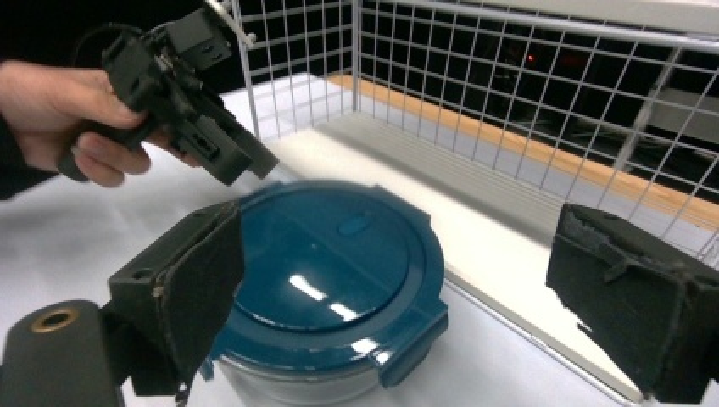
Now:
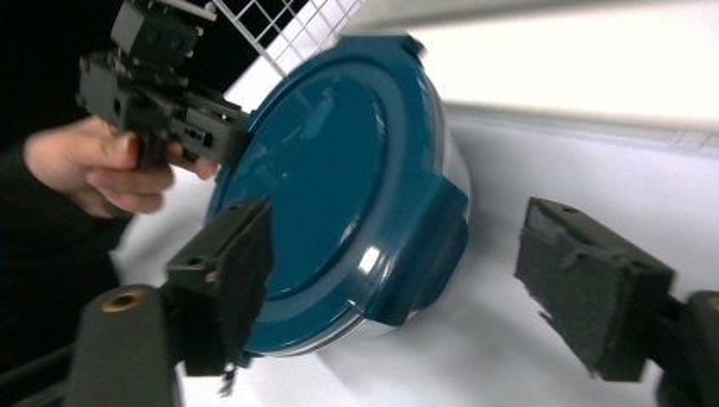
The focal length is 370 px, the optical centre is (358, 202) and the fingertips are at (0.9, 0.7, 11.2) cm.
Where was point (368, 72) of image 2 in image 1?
[403, 225]
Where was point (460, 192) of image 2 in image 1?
[446, 323]
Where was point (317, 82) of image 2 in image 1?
[359, 202]
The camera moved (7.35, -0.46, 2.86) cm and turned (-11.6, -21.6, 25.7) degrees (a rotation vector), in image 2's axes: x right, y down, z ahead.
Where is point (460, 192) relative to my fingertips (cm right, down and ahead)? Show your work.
Same point in image 1: (446, 323)
Lens distortion: small
Corrected for the turn = (446, 323) rotated by (11.6, 21.6, -25.7) degrees = (643, 170)
Shift in x = 643 - 460 = 183 px
Pixels from centre = 643 - 358 = 285 px
Depth = (focal length · move right - pixels from centre · move ahead) / shift = (370 · 7.35 - 285 · 2.86) / 183 = (2719.5 - 815.1) / 183 = 1904.4 / 183 = 10.4 cm
Right of the camera = (x - centre x) · depth / focal length = (460 - 358) · 10.4 / 370 = 2.9 cm
Down from the camera = (y - centre y) · depth / focal length = (192 - 202) · 10.4 / 370 = -0.3 cm
From the fingertips = (right, down, depth) - fingertips = (2.9, -0.3, 10.4) - (0.9, 0.7, 11.2) = (2.0, -1.0, -0.8) cm
Between the fingers? maybe
